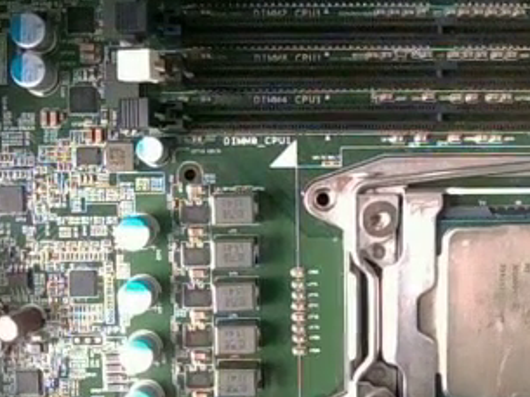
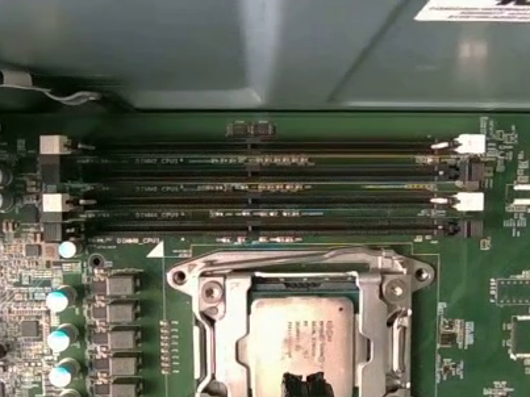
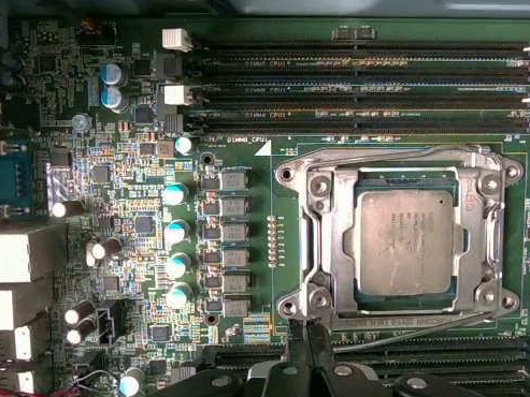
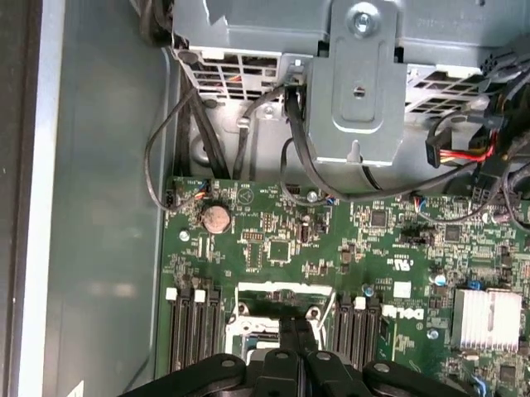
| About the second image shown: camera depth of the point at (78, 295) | 203 mm |
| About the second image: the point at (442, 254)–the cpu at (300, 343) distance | 66 mm |
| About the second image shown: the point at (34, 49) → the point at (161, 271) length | 96 mm |
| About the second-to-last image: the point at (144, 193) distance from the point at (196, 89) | 48 mm |
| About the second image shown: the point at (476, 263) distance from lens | 204 mm |
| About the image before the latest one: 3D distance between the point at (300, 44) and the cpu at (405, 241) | 90 mm |
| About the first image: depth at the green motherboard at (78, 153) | 171 mm |
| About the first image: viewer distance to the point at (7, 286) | 173 mm |
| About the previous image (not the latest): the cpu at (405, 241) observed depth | 170 mm |
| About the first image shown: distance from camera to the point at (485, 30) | 165 mm |
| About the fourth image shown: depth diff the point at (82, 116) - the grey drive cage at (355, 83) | -32 mm |
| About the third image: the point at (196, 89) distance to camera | 163 mm |
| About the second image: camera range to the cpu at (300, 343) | 196 mm |
